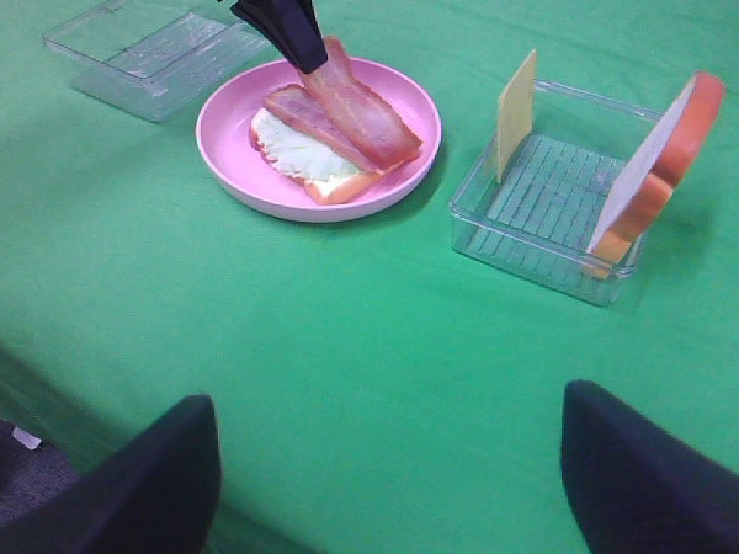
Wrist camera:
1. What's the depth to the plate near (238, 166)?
about 51.6 cm
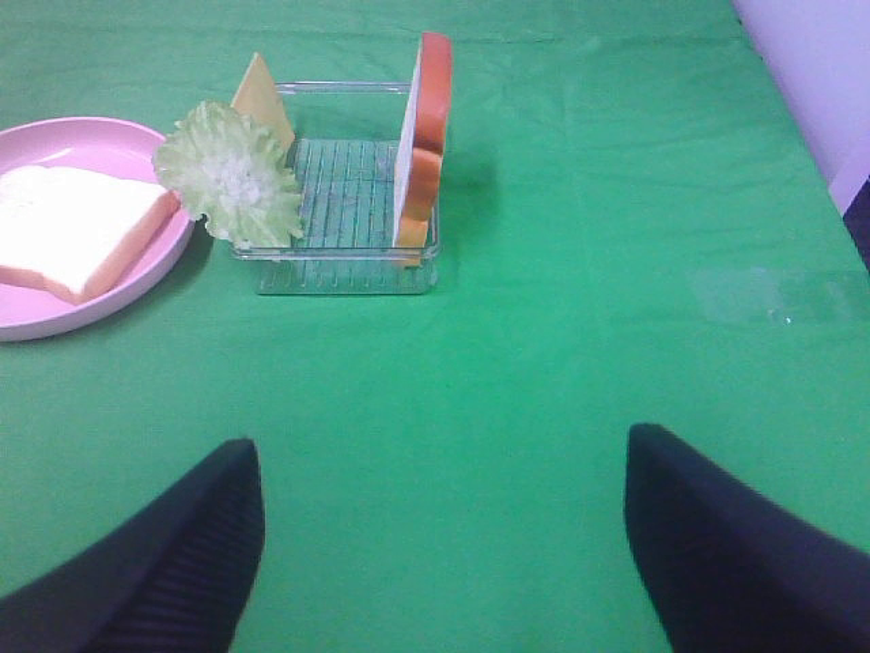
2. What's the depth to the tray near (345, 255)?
about 43.5 cm
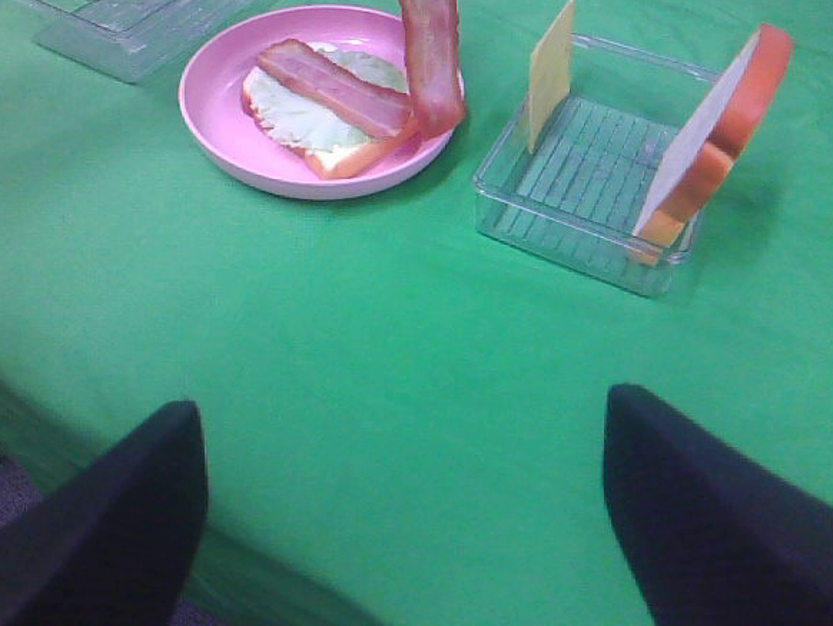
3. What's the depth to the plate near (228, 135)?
about 51.5 cm
